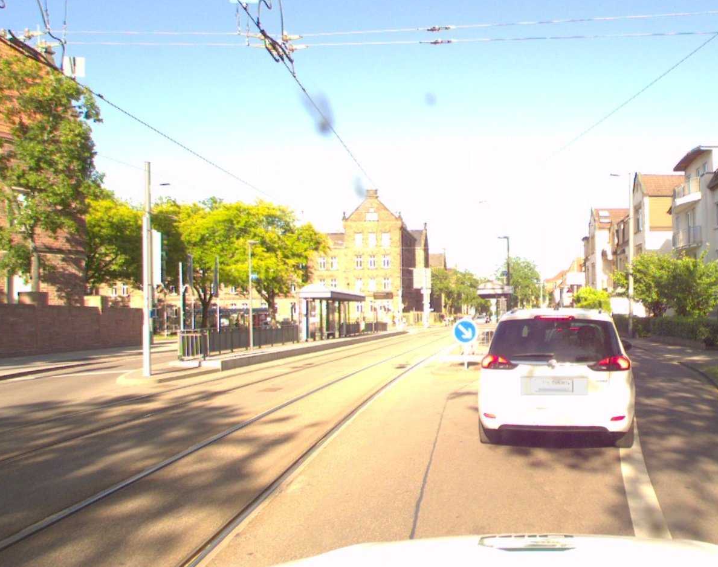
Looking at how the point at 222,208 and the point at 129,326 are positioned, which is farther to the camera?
the point at 222,208

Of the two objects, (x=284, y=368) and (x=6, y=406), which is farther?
(x=284, y=368)

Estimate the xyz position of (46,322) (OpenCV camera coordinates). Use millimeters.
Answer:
(-12825, 1780, 30194)

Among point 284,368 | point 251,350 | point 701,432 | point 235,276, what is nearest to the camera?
point 701,432

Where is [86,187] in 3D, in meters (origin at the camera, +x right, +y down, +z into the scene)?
(-14.21, -5.17, 38.33)

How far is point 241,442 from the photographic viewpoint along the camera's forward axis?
26.1ft

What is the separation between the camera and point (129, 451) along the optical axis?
7885mm

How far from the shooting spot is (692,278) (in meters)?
24.0

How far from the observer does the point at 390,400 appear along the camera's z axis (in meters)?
10.9

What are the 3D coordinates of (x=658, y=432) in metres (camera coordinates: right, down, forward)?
(3.84, 1.90, 6.78)

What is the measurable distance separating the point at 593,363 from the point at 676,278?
2391cm

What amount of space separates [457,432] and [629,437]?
92.4 inches

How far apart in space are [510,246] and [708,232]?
14.5m

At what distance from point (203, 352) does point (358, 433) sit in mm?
12565

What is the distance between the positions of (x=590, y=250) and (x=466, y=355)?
5532 centimetres

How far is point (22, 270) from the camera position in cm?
3807

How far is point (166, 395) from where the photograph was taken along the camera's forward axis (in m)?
13.7

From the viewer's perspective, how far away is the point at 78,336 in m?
32.6

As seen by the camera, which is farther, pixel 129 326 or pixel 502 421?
pixel 129 326

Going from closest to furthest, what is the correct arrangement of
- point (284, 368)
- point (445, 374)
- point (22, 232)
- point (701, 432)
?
point (701, 432)
point (445, 374)
point (284, 368)
point (22, 232)

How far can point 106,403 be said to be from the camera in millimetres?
12873

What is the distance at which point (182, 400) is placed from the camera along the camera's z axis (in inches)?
500

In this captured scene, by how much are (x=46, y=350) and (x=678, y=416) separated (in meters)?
28.3
